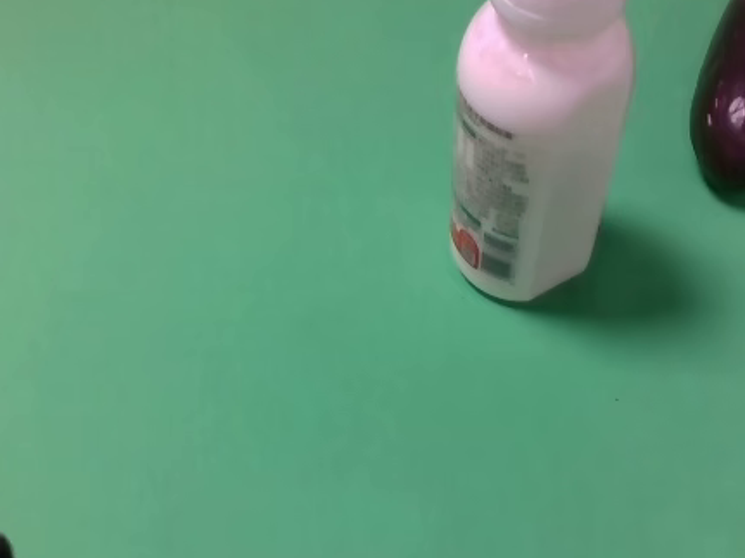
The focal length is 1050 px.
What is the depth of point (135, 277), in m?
0.422
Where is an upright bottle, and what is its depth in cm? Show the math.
Position in the image: (538, 125)
Edges: (458, 105), (624, 113)
Span in pixels = sqrt((624 - 458)^2 + (113 - 105)^2) = 166 px
Actual span: about 5.3 cm
Distance = focal length * actual span / span in pixels = 1050 * 5.3 / 166 = 33.5 cm
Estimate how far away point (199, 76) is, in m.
0.478
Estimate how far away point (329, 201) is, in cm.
44.1
